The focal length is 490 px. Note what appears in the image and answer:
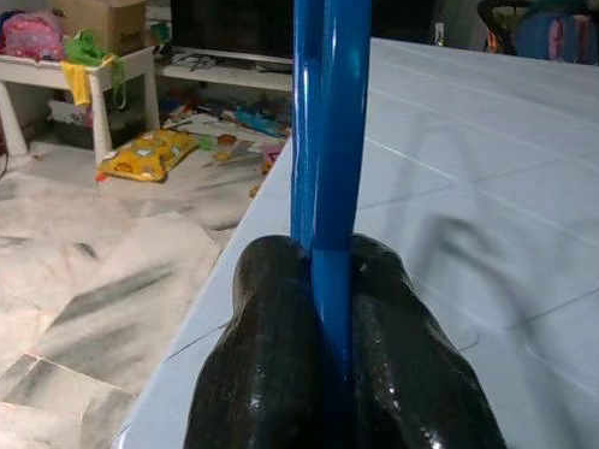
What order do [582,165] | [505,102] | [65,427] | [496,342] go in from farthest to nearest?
1. [65,427]
2. [505,102]
3. [582,165]
4. [496,342]

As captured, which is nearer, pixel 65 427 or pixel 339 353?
pixel 339 353

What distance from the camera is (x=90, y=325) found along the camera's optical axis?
111.7cm

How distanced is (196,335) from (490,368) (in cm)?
10.9

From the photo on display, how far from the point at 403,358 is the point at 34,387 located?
3.601ft

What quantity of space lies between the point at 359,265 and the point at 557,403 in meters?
0.133

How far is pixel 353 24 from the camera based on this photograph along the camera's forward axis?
0.075 m

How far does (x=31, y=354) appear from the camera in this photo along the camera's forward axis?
40.51 inches

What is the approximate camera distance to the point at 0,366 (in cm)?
99.4

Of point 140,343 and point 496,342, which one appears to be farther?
point 140,343

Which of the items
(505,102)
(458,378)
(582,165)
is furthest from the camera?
(505,102)

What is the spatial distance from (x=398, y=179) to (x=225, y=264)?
0.493ft

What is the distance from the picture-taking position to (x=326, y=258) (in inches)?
3.03

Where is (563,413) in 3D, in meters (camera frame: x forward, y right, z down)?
(0.166, 0.090, 0.065)

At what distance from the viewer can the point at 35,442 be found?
2.834 ft

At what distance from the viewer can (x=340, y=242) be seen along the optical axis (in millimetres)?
78

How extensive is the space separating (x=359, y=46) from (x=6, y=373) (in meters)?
1.145

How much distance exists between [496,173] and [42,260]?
1277mm

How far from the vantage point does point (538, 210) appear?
0.990 feet

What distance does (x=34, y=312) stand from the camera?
1.134m

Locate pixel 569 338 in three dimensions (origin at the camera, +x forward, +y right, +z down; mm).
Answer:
(200, 111, 47)

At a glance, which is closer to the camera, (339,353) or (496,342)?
(339,353)

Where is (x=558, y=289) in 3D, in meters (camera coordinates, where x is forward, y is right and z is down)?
(0.231, 0.122, 0.031)
